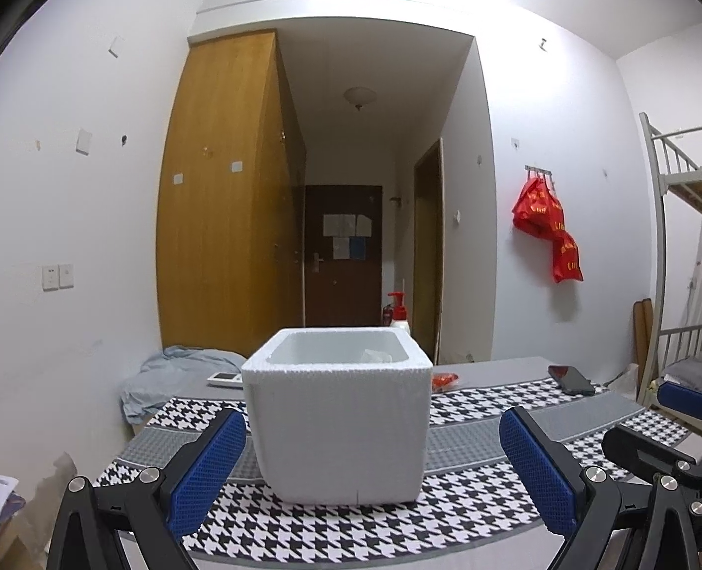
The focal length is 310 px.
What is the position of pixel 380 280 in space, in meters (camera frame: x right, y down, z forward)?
(0.401, -0.064, 4.129)

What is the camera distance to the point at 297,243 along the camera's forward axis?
138.31 inches

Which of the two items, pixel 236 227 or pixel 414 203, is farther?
pixel 414 203

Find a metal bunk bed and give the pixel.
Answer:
[693,183]

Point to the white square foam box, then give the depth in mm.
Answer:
[339, 416], 254 mm

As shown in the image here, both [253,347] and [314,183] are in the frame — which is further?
[314,183]

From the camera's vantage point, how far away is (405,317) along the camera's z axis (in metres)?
0.559

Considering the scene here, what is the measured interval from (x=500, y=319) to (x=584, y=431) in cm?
123.2

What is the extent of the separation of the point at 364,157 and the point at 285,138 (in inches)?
75.09

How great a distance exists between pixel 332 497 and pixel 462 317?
5.983ft

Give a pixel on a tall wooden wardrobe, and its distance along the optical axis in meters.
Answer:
[226,198], 1.479 meters

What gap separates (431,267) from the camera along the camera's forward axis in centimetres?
295.2

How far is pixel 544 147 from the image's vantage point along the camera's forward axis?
1445 millimetres

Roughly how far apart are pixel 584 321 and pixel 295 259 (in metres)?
2.819

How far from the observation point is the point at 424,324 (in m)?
3.004

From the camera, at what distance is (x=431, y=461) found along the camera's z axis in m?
0.340

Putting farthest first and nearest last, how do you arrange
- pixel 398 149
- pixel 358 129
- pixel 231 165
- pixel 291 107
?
1. pixel 398 149
2. pixel 358 129
3. pixel 291 107
4. pixel 231 165

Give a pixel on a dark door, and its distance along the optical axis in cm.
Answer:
[343, 252], 407.6 cm

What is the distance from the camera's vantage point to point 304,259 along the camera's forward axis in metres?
4.051

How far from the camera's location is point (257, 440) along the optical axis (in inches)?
10.13

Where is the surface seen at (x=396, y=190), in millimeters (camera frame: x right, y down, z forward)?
(587, -1264, 3902)
